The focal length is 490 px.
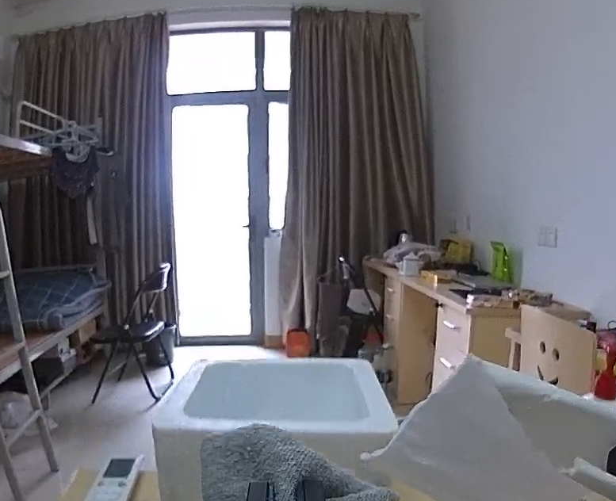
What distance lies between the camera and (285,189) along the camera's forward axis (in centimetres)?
386.1

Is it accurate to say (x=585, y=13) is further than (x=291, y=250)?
No

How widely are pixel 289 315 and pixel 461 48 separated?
7.684 feet

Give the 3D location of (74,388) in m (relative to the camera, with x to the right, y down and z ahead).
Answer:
(-1.504, 0.827, 2.798)

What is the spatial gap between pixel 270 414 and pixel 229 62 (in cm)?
380.5

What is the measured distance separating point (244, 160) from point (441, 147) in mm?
1517

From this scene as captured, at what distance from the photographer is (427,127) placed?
379.7 centimetres

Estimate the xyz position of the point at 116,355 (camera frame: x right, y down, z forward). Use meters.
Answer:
(-1.343, 0.694, 3.176)

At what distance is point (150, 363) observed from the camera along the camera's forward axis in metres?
3.199

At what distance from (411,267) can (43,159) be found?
2.228m

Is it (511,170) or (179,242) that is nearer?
(511,170)

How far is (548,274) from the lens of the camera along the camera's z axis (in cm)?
211.3

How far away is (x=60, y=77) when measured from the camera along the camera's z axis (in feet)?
11.393

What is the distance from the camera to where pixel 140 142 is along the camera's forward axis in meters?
3.565

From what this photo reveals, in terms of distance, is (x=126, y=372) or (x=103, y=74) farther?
(x=103, y=74)

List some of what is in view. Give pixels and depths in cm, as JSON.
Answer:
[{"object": "grey towel", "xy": [273, 458], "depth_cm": 12.1}]

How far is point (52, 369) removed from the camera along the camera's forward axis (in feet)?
8.831

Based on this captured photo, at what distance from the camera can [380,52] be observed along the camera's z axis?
3.717m
